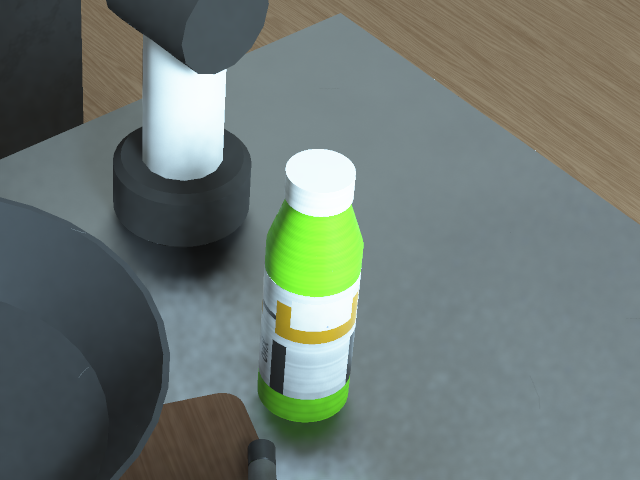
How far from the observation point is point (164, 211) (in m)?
0.953

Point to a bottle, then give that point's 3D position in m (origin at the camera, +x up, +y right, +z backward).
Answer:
(310, 290), at (-0.022, -0.004, -0.832)

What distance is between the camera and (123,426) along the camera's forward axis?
851mm

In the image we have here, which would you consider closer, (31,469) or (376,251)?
(31,469)

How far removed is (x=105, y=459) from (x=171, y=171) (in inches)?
6.70

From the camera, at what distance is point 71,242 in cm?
90.7

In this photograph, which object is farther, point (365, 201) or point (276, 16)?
point (276, 16)

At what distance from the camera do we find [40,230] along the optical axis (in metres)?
0.914

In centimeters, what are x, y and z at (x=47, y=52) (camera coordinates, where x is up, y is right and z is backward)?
(13.8, -20.0, -141.3)

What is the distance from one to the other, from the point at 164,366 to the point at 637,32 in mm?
1753

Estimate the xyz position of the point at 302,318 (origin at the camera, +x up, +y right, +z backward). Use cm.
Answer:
(-3.4, -0.8, -84.3)

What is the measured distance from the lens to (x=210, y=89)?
0.928 metres

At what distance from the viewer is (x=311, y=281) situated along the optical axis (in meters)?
0.829

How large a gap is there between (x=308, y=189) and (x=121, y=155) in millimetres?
191

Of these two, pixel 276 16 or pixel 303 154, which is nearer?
pixel 303 154

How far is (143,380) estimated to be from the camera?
85.4 cm

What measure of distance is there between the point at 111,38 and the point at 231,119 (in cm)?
138.3

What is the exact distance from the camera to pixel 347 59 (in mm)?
1107
